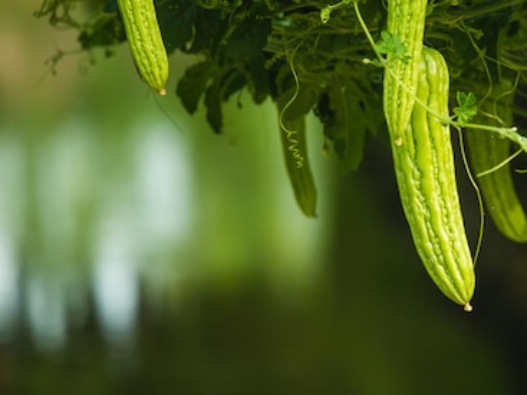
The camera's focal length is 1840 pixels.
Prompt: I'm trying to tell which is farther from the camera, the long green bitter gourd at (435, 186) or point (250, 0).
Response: point (250, 0)

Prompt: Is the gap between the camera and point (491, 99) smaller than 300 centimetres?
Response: yes

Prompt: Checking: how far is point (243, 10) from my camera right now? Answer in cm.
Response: about 221.4 centimetres

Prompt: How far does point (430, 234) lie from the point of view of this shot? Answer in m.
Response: about 1.776 metres

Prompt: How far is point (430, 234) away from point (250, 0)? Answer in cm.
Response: about 54.5 centimetres

